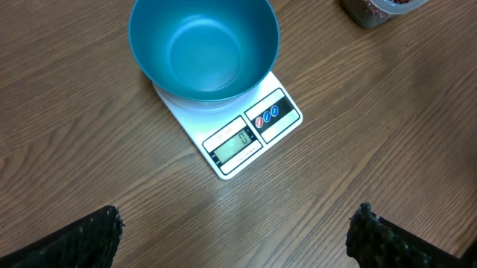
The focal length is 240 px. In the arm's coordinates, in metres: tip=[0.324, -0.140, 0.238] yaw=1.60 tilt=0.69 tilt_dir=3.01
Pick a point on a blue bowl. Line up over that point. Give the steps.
Blue bowl: pixel (204, 42)
Where the gripper would land: (214, 199)
Error right in the picture ≈ -0.022 m
Error up in the picture ≈ 0.208 m
Picture right, in the arm's axes = (cos(yaw), sin(yaw)) = (cos(1.60), sin(1.60)) = (-0.029, 1.000)
Picture up, in the arm's axes = (-sin(yaw), cos(yaw)) = (-1.000, -0.029)
Move = error right · picture right + error up · picture up = -0.022 · (-0.029, 1.000) + 0.208 · (-1.000, -0.029) = (-0.207, -0.028) m
Goal = tip + move = (0.324, -0.140) + (-0.207, -0.028) = (0.117, -0.168) m
Distance to move = √((-0.207)² + (-0.028)²) = 0.209 m
Already lined up (within 0.02 m)? 0.209 ≥ 0.02, so no
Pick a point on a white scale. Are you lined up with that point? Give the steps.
White scale: pixel (234, 127)
Where the gripper would land: (214, 199)
Error right in the picture ≈ 0.023 m
Error up in the picture ≈ 0.095 m
Picture right, in the arm's axes = (cos(yaw), sin(yaw)) = (cos(1.60), sin(1.60)) = (-0.029, 1.000)
Picture up, in the arm's axes = (-sin(yaw), cos(yaw)) = (-1.000, -0.029)
Move = error right · picture right + error up · picture up = 0.023 · (-0.029, 1.000) + 0.095 · (-1.000, -0.029) = (-0.096, 0.020) m
Goal = tip + move = (0.324, -0.140) + (-0.096, 0.020) = (0.228, -0.120) m
Distance to move = √((-0.096)² + 0.020²) = 0.098 m
Lined up (within 0.02 m)? 0.098 ≥ 0.02, so no
